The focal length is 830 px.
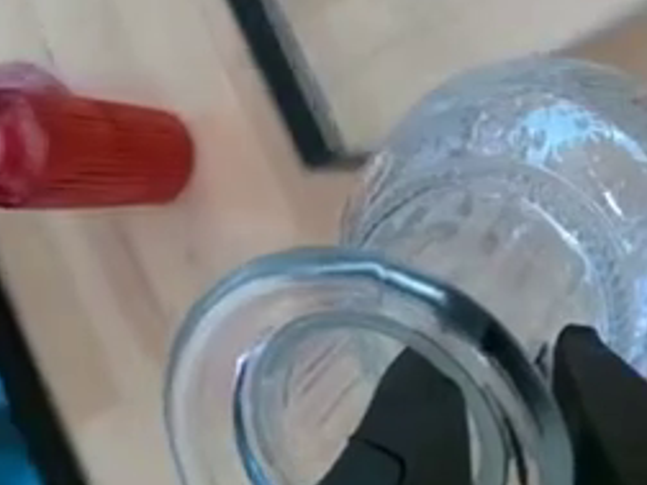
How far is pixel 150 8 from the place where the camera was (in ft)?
1.55

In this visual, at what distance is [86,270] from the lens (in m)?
0.50

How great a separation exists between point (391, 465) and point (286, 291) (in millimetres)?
41

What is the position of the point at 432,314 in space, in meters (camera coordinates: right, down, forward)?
(0.013, 0.008, 0.096)

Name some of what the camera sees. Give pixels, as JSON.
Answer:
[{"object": "clear vase", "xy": [525, 270]}]

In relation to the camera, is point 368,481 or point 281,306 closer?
point 368,481

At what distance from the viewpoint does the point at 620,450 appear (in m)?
0.07

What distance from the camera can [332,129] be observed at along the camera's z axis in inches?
10.65

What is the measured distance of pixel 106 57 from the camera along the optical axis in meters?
0.49

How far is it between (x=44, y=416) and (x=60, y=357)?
0.04 metres

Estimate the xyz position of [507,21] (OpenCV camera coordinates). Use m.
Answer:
(0.056, -0.067, 0.249)

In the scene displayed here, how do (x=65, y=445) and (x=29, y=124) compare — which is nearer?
(x=29, y=124)

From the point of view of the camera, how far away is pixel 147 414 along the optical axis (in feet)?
1.59

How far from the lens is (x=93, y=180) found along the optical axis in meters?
0.39

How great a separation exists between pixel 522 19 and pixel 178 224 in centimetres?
27.1

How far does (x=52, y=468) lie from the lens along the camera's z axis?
1.652ft

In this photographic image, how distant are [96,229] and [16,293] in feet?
0.23
